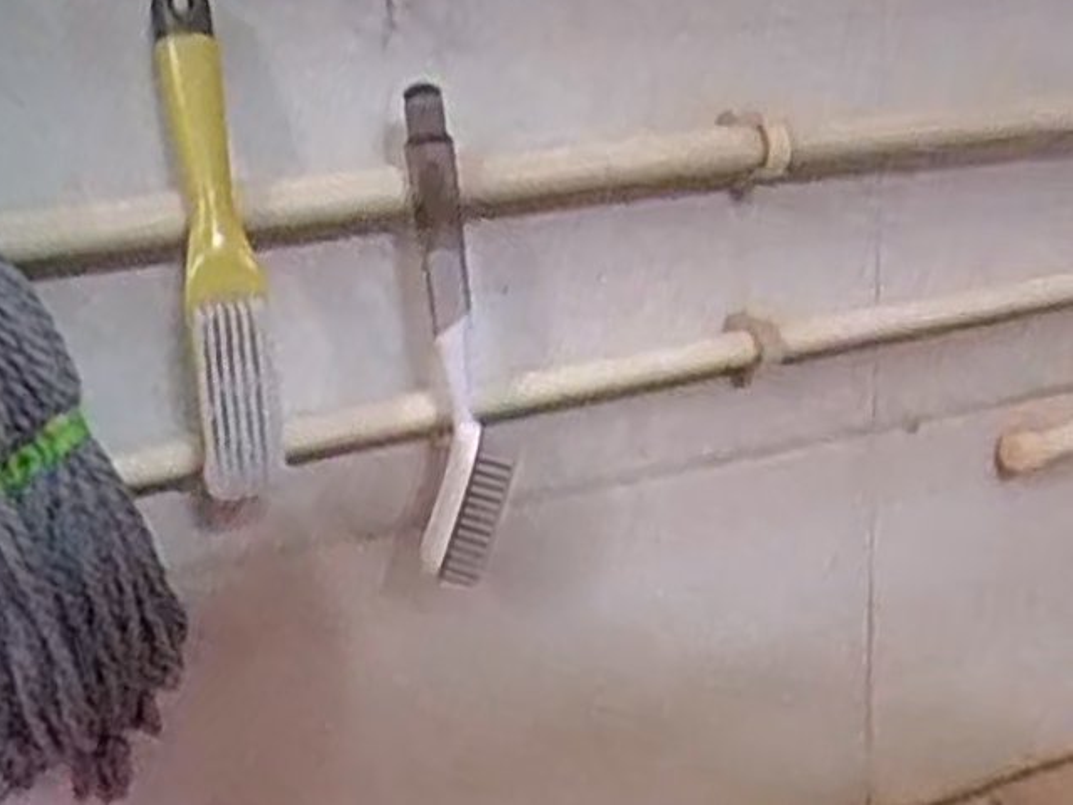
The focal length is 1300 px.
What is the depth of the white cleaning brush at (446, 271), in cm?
62.3
